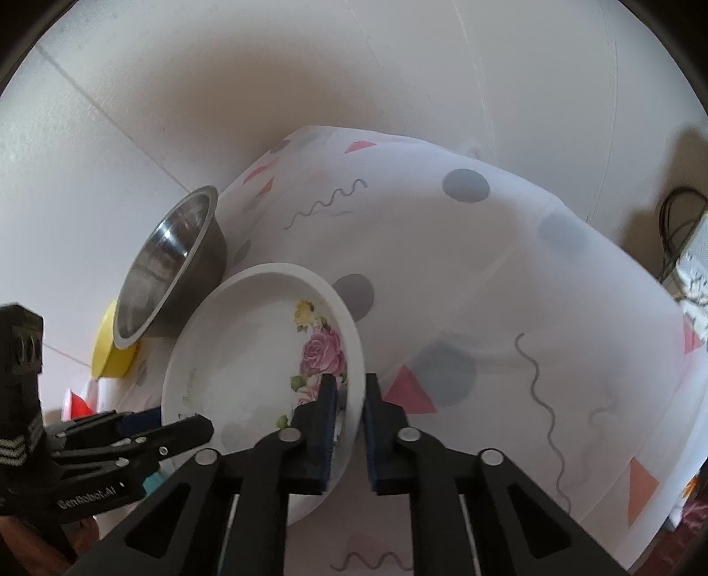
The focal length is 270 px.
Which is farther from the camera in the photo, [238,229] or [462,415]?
[238,229]

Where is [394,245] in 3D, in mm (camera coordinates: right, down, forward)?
(28, -37, 160)

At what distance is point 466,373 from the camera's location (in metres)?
0.115

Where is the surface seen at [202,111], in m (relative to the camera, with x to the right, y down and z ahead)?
(-0.197, -0.267, 0.260)

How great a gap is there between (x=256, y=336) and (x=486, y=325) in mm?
134

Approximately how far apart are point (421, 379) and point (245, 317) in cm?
11.9

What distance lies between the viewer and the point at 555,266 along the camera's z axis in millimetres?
114

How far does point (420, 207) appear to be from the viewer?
164 mm

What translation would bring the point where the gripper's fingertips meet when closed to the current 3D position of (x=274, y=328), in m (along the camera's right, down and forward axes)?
(-0.045, -0.024, 0.033)

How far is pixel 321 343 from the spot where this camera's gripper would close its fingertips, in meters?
0.027

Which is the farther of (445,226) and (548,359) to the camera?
(445,226)

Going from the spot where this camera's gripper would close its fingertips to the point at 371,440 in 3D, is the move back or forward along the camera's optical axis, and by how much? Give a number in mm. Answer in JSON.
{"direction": "back", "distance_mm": 49}

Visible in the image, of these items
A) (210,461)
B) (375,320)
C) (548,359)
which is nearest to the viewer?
(210,461)

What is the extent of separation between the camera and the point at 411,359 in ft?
0.423

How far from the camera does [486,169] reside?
0.155 meters

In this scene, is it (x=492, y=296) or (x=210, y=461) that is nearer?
(x=210, y=461)

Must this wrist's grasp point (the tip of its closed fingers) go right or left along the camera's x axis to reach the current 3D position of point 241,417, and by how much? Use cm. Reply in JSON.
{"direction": "left", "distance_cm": 6.5}

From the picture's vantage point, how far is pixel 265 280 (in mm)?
163

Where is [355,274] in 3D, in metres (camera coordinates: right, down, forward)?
(0.005, -0.019, 0.162)

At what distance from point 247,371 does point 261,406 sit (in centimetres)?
2.6

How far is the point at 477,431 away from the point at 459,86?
2.083 feet

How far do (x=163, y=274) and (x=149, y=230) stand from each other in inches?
5.71

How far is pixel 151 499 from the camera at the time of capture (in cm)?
4.4

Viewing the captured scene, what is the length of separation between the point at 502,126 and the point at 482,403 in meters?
0.727

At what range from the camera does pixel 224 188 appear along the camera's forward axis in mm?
358

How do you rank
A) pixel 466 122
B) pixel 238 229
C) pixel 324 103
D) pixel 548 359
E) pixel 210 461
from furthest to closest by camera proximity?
pixel 466 122, pixel 324 103, pixel 238 229, pixel 548 359, pixel 210 461

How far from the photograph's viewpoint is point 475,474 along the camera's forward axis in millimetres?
63
